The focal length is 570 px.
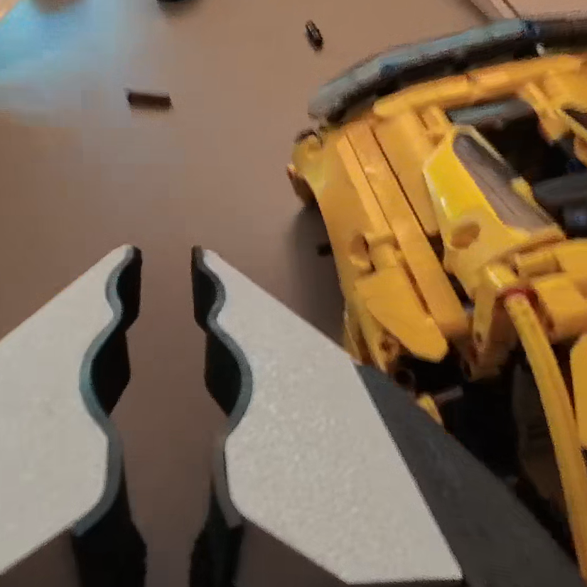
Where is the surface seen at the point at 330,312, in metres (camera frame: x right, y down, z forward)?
(0.010, 0.008, 0.223)

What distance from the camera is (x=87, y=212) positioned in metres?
0.254

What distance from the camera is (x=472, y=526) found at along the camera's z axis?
0.074m

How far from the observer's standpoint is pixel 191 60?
0.312 metres

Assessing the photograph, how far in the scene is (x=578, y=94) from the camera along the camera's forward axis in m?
0.208

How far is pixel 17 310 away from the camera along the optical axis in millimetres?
224

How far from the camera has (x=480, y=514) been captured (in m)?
0.076

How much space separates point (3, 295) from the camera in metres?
0.228

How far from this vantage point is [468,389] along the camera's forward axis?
0.574ft

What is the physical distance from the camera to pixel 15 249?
0.242m

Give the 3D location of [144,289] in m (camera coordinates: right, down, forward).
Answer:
(-0.064, -0.001, 0.230)
